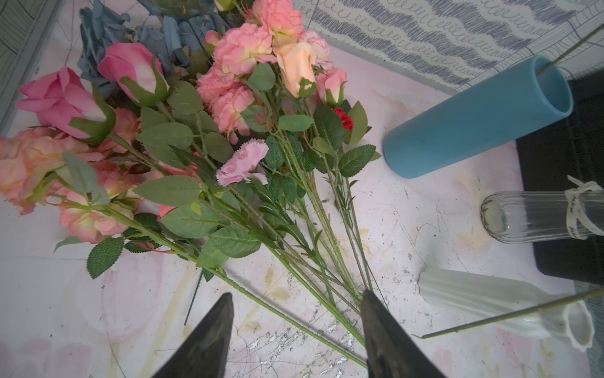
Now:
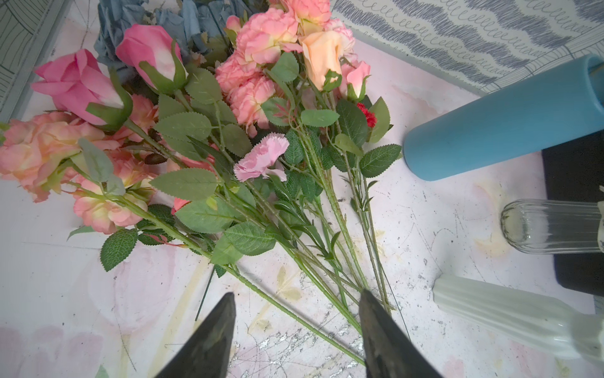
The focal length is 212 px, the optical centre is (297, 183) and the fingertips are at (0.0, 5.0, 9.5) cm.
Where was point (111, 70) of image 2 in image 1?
[94, 86]
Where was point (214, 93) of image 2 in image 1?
[195, 104]
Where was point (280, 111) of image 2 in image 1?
[259, 118]
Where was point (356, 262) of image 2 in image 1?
[341, 259]
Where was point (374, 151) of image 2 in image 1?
[351, 152]
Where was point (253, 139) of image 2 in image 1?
[235, 145]
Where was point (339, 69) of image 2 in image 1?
[312, 76]
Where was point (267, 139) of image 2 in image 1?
[247, 144]
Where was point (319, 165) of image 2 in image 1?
[300, 167]
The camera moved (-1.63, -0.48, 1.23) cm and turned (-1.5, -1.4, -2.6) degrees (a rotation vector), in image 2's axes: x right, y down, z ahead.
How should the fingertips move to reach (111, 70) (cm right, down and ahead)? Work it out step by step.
In image 1: (94, 86)
Lens distortion: small
With the camera's turn undone = (94, 86) rotated by (1.5, 1.4, 2.6) degrees = (106, 73)
Parallax in x = 106 − 111 = -5 px, too small to triangulate
Depth by eye ≈ 17.9 cm
Right of the camera ≈ -15.8 cm
Down from the camera ≈ -9.0 cm
From the fingertips = (right, down, depth) − fingertips = (-15.8, -9.0, 17.9) − (0.0, 5.0, 9.5) = (-15.8, -14.0, 8.4) cm
Between the fingers? no
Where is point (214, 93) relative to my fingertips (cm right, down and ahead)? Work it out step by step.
In image 1: (195, 104)
Lens distortion: small
With the camera's turn undone = (195, 104) rotated by (1.5, 1.4, 2.6) degrees = (204, 94)
Parallax in x = 204 − 214 = -10 px
Pixels from centre = 204 − 297 = -93 px
Depth = (focal length × move right − pixels from centre × move ahead) ÷ parallax = (212 × (-1.63) − (-93) × 1.23) ÷ (-10) = (-345.56 − (-114.39)) ÷ (-10) = -231.17 ÷ (-10) = 23.1 cm
Right of the camera ≈ -9.1 cm
Down from the camera ≈ -9.2 cm
From the fingertips = (right, down, depth) − fingertips = (-9.1, -9.2, 23.1) − (0.0, 5.0, 9.5) = (-9.1, -14.2, 13.6) cm
Between the fingers? no
